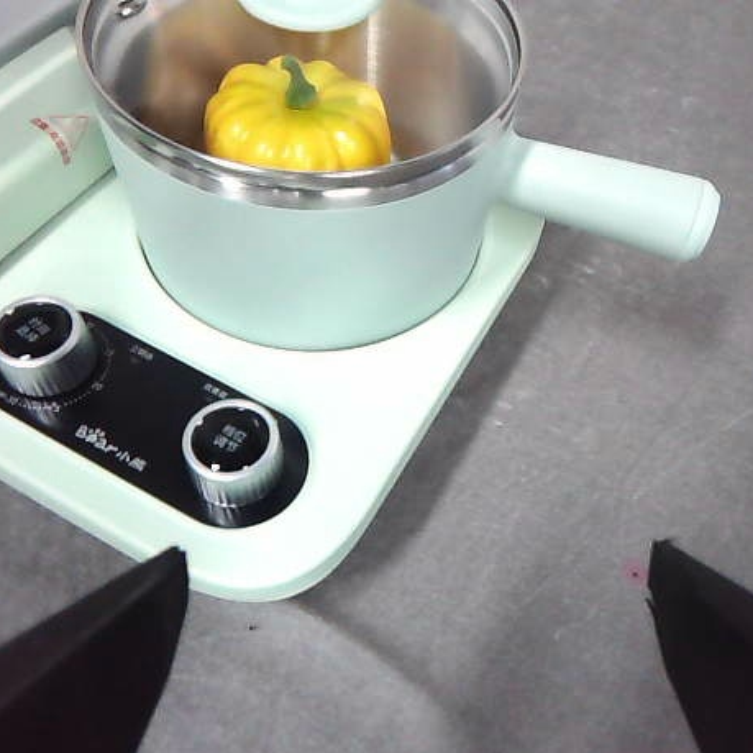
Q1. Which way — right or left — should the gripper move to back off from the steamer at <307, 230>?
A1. right

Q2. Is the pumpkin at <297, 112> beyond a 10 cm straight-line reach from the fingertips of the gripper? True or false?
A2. true

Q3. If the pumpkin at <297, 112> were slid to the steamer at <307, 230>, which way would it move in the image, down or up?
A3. down

